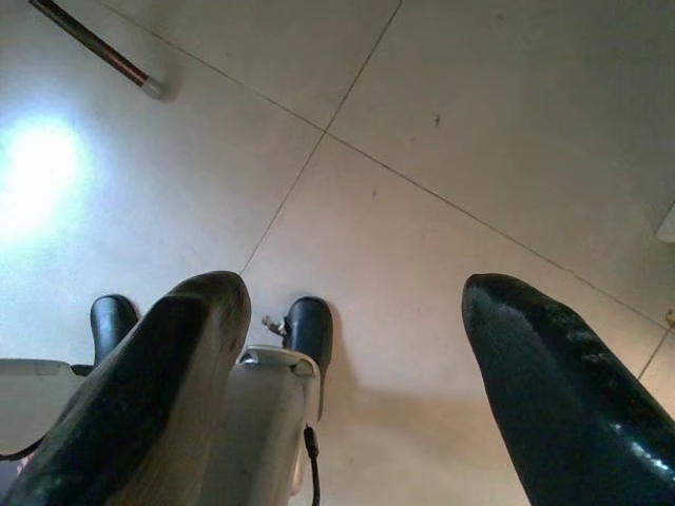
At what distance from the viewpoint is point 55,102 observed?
0.658m

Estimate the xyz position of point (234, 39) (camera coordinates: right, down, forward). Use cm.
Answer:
(-16.1, -32.7, 66.6)

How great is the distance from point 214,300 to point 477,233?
2.008 ft

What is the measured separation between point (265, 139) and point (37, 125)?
35.3 centimetres

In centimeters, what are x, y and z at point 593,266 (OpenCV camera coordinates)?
(38.6, 2.7, 64.1)

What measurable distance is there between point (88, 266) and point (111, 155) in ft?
0.578

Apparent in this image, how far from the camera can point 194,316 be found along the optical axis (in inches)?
2.86

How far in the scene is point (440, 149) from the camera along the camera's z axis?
0.650 metres

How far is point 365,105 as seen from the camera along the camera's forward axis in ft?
2.155

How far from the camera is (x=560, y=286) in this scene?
0.641 m

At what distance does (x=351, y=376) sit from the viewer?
647 mm

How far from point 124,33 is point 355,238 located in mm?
490

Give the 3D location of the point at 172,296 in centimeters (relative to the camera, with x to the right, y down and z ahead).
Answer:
(-3.0, 0.9, 7.7)

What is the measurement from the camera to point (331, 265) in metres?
0.652

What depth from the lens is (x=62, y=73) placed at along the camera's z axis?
65.7 centimetres

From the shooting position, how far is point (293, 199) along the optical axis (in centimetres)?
65.7

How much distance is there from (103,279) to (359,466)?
489mm

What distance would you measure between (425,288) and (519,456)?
0.577 metres
